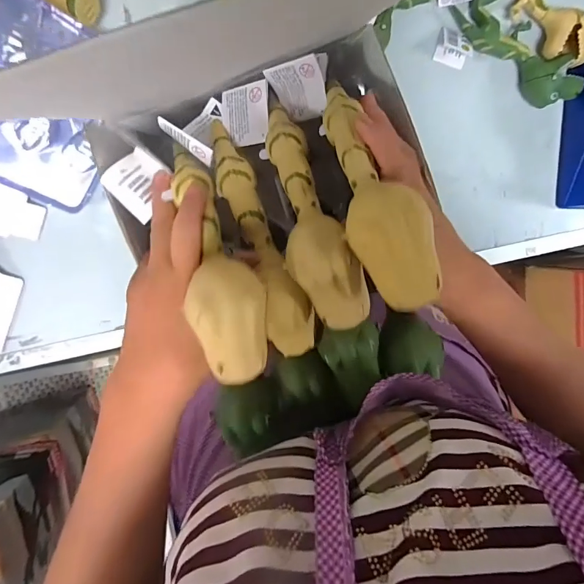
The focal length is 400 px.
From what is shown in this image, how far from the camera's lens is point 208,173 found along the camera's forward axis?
0.298 metres

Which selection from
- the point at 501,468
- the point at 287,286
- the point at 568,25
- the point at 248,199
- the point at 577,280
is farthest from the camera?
the point at 577,280

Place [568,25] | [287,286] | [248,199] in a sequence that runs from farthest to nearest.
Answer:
1. [568,25]
2. [248,199]
3. [287,286]

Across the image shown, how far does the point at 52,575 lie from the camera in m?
0.283

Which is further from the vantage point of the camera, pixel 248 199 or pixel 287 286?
pixel 248 199

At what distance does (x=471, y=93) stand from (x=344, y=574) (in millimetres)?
589

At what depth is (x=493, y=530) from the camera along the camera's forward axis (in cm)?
20.1

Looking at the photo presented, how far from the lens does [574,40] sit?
497mm

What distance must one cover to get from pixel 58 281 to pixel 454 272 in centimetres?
53.1

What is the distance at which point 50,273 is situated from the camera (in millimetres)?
562

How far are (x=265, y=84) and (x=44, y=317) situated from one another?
0.476 meters

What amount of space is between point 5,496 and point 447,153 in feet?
2.440

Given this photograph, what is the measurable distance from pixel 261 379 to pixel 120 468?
0.354 feet

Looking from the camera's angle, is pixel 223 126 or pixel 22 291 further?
pixel 22 291

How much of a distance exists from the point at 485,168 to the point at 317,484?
0.525m

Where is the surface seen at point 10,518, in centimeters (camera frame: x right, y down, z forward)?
(-33.0, 25.9, 50.0)

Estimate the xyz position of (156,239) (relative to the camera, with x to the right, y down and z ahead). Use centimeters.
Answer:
(-10.0, -4.2, 29.2)

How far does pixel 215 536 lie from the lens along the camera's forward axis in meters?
0.217

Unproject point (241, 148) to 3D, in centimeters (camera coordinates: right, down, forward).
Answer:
(-4.2, -12.3, 32.1)

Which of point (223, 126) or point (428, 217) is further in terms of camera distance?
point (223, 126)

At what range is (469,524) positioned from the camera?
20.3 centimetres

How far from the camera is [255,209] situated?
299 millimetres

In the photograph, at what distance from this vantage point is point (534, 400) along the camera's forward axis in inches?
12.33
